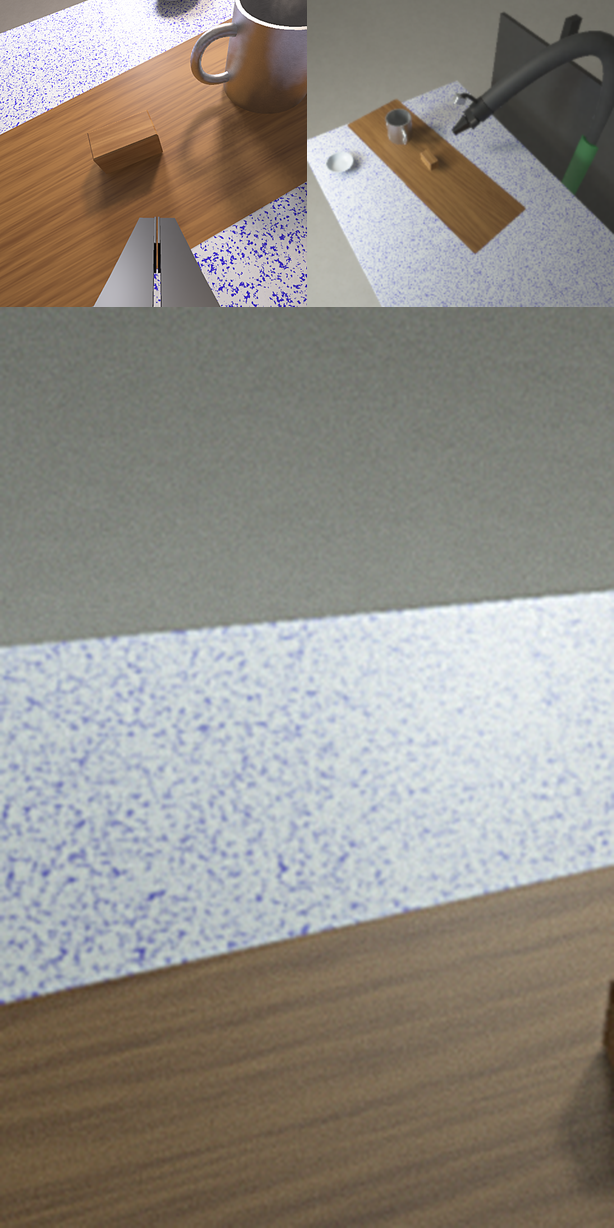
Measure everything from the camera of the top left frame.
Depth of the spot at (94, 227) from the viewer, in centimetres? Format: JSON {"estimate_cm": 19.3}
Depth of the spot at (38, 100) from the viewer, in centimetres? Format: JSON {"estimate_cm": 28.4}
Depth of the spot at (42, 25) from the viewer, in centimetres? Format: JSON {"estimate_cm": 37.0}
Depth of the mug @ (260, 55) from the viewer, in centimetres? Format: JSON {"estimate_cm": 16.5}
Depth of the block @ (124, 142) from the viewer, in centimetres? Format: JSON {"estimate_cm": 18.8}
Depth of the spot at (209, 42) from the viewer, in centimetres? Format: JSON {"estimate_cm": 17.6}
